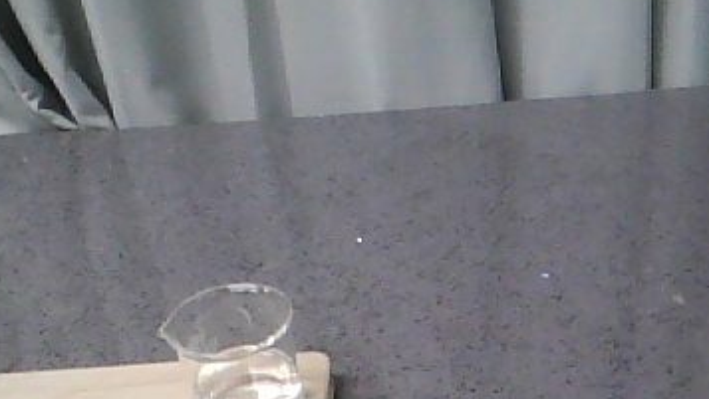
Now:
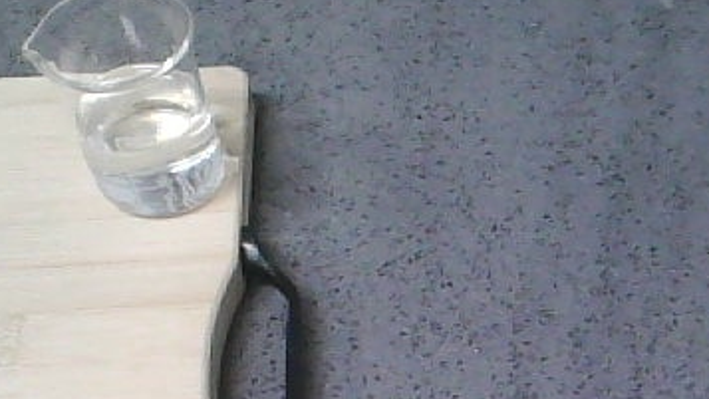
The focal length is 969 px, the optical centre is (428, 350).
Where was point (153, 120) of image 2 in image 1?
[255, 389]
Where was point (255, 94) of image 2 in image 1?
[334, 374]
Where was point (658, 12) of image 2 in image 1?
[672, 307]
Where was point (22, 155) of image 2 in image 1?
out of view
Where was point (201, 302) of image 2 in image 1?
out of view
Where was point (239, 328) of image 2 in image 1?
out of view
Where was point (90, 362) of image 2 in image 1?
out of view
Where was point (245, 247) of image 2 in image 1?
out of view
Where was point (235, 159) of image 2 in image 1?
out of view
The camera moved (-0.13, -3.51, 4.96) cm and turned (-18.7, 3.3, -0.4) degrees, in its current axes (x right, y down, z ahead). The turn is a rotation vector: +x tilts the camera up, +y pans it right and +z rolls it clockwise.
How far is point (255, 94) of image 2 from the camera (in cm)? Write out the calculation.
In image 1: (334, 374)
Lens distortion: small
Corrected for the turn = (334, 374) rotated by (18.7, -3.3, 0.4) degrees = (272, 46)
Shift in y = 46 - 94 = -48 px
Pixels from centre = 46 - 350 = -304 px
Depth = (focal length * move down - pixels from centre * move ahead) / shift = (969 * (-3.51) - (-304) * 4.96) / (-48) = (-3401.19 - (-1507.84)) / (-48) = -1893.35 / (-48) = 39.4 cm
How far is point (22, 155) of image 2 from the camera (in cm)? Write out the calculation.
In image 1: out of view, so can't triangulate
Depth by eye ~ 35.7 cm
